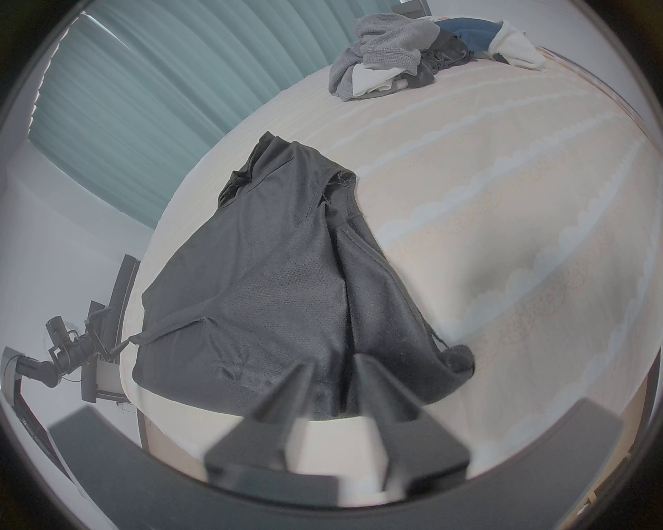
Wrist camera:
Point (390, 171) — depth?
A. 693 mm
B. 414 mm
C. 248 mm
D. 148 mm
D.
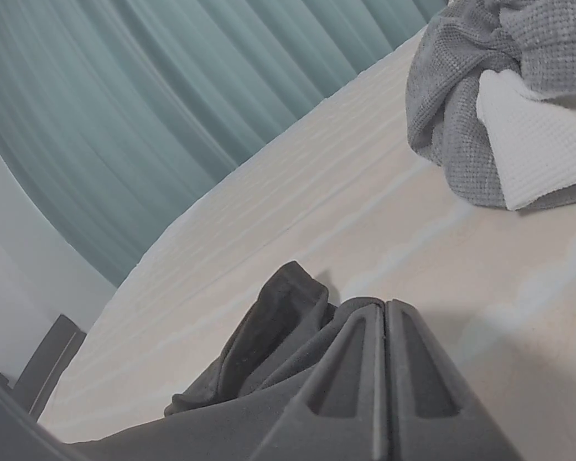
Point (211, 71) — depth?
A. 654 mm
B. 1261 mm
B.
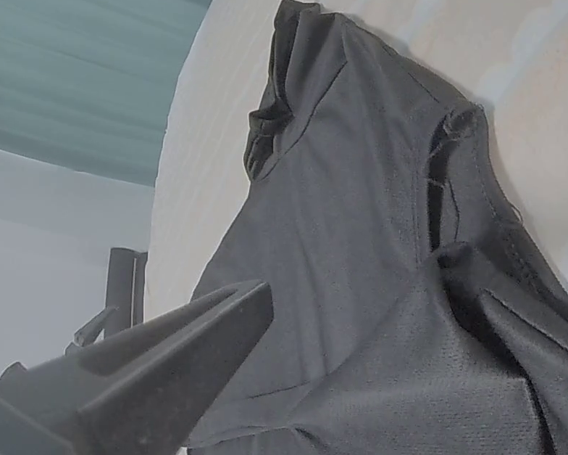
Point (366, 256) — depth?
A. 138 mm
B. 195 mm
B.
